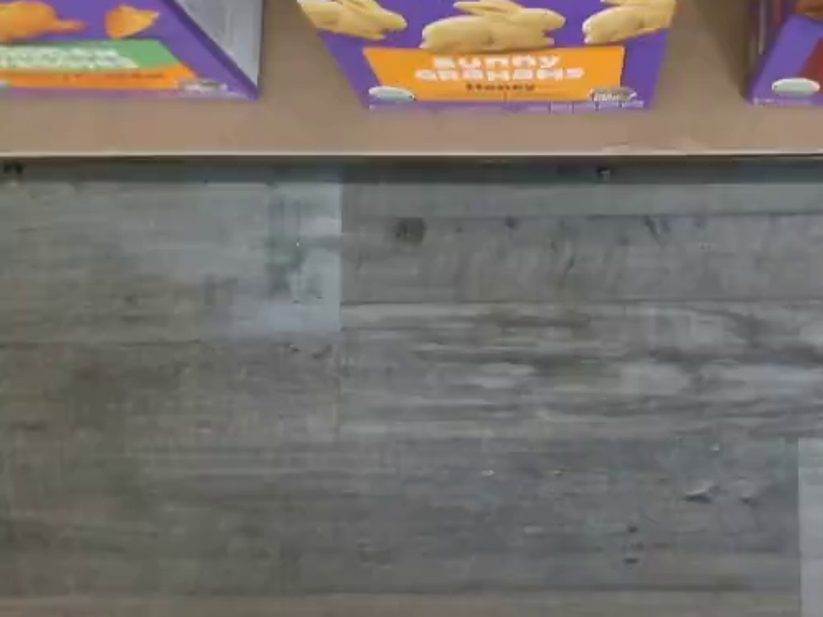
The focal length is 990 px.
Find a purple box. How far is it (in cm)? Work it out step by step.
Pixel: (566, 37)
Endpoints: (324, 37), (665, 37)
Span in the image = 665 - 324 = 341 px
Actual span ~ 13.3 cm
Depth = focal length * actual span / span in the image = 990 * 13.3 / 341 = 38.6 cm
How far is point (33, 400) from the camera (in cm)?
55.0
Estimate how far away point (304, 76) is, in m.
0.485
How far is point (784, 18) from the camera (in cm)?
38.8
